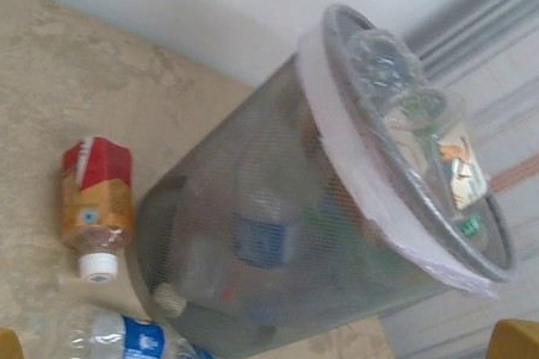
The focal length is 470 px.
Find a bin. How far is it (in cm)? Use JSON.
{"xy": [268, 248], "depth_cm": 34.9}
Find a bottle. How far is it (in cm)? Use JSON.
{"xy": [99, 351], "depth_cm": 34.3}
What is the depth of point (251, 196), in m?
0.358
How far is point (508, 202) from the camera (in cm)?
72.8
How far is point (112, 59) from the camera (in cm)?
60.4
